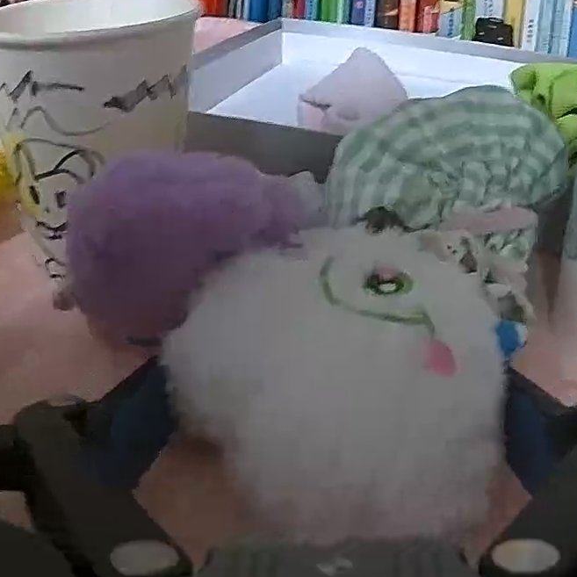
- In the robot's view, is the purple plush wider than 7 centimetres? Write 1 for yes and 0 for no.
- 0
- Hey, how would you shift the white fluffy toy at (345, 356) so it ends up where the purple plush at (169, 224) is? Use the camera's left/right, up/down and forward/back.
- 4.1 centimetres left, 2.3 centimetres up, 3.5 centimetres forward
